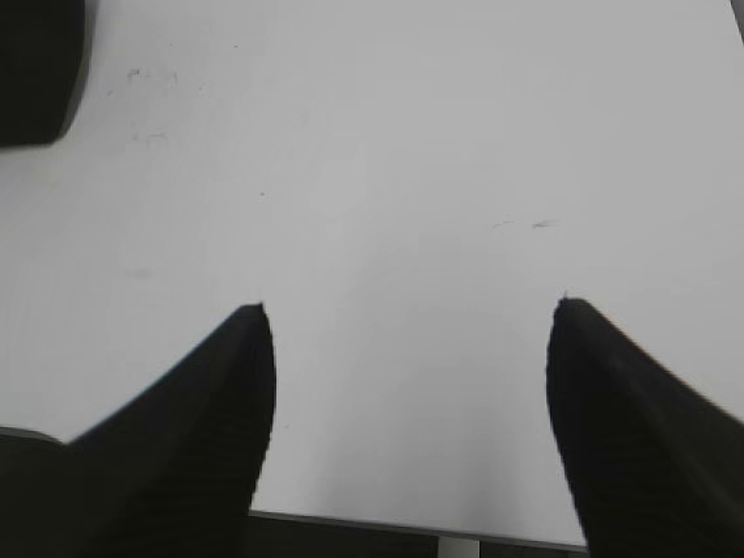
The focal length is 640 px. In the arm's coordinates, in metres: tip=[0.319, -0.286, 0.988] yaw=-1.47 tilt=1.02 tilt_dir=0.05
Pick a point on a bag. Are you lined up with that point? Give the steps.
Bag: pixel (38, 37)
Going straight down, the gripper lands at: (365, 529)
Error right in the image ≈ -0.190 m
Error up in the image ≈ 0.238 m
Image right, in the arm's axes = (cos(yaw), sin(yaw)) = (cos(-1.47), sin(-1.47)) = (0.101, -0.995)
Image up, in the arm's axes = (-sin(yaw), cos(yaw)) = (0.995, 0.101)
Move = error right × image right + error up × image up = -0.190 × (0.101, -0.995) + 0.238 × (0.995, 0.101) = (0.218, 0.213) m
New position = tip + move = (0.319, -0.286) + (0.218, 0.213) = (0.537, -0.073) m
Length of the move = √(0.218² + 0.213²) = 0.305 m
Lined up (within 0.02 m)? 0.305 ≥ 0.02, so no
